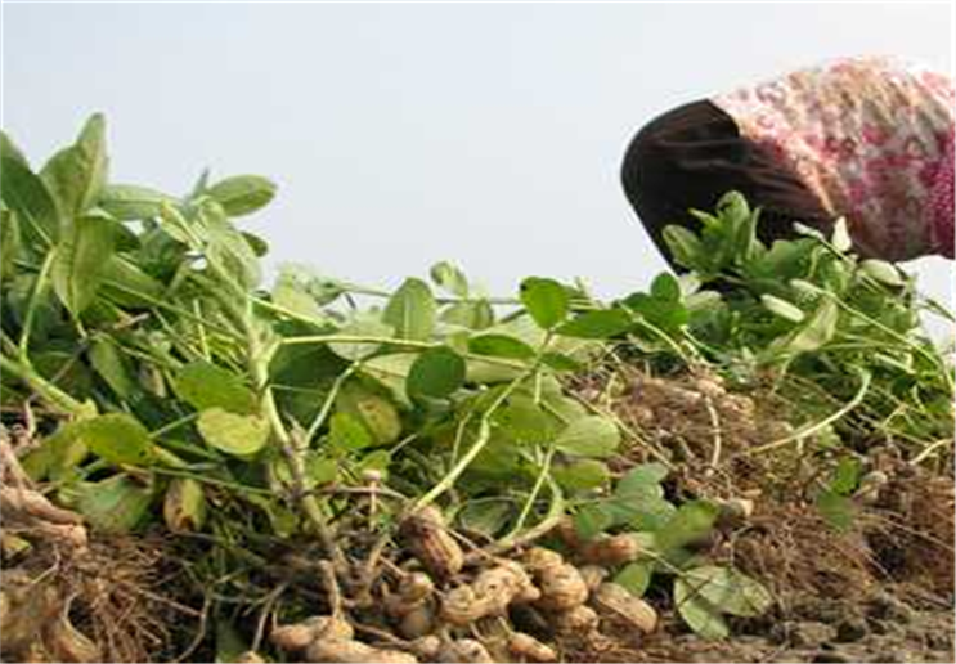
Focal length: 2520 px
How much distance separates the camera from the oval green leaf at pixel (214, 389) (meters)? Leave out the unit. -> 1.029
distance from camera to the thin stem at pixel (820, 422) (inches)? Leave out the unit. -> 52.5
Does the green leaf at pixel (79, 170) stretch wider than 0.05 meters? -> No
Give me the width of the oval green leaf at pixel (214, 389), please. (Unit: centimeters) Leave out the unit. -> 1.9
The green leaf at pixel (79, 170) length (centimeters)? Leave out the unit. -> 4.7
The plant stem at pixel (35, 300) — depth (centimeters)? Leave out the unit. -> 108.1
